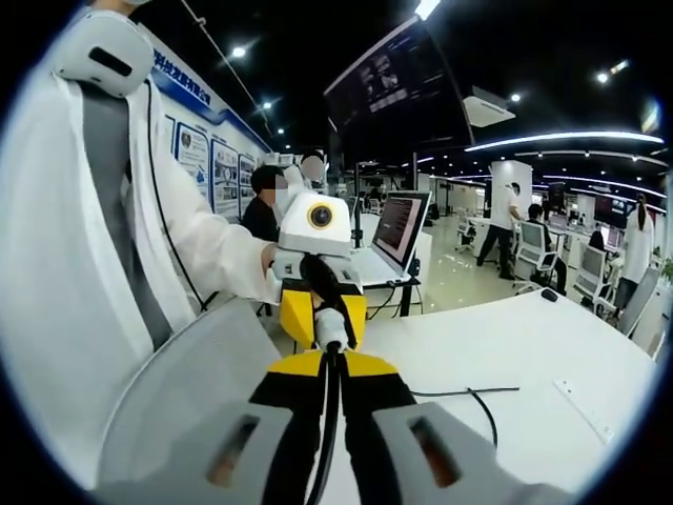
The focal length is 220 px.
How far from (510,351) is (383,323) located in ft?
1.311

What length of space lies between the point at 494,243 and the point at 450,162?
112.69 inches

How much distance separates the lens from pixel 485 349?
17.84 inches

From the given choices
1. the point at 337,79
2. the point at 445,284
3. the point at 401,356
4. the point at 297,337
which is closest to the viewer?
the point at 297,337

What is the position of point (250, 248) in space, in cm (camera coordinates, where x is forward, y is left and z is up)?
(31.0, 12.6, 0.7)

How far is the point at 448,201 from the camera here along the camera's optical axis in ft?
16.297

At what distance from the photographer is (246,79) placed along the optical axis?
7.112 ft

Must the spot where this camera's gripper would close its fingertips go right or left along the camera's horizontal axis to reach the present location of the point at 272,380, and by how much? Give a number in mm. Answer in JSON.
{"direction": "left", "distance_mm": 29}

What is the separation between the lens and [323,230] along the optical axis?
0.235 m

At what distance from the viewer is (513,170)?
13.119 feet

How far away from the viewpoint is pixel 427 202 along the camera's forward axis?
20.95 inches

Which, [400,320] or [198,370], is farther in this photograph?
[400,320]

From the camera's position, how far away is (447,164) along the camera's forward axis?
15.898ft

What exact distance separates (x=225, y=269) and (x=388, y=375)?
296 millimetres

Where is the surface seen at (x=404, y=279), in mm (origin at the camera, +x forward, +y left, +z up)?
(580, -185, -69)

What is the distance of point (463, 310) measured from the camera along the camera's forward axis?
66.1 centimetres

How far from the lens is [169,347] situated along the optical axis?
181mm

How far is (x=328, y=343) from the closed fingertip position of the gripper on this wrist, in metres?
0.011

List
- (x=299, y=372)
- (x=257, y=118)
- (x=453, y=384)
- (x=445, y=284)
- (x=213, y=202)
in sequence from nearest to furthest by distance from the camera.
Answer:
(x=299, y=372) → (x=453, y=384) → (x=213, y=202) → (x=445, y=284) → (x=257, y=118)

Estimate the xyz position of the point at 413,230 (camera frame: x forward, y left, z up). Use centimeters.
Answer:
(57.6, -21.1, 6.2)

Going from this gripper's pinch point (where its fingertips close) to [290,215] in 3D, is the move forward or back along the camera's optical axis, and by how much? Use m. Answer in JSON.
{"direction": "forward", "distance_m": 0.103}

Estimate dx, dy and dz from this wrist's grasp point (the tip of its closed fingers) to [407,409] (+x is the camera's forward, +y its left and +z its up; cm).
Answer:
(-7.1, -1.9, 1.2)

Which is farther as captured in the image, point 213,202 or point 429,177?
point 429,177

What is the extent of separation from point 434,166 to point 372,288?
5.513m

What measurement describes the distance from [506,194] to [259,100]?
13.649ft

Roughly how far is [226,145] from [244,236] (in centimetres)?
281.8

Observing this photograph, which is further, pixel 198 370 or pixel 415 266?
pixel 415 266
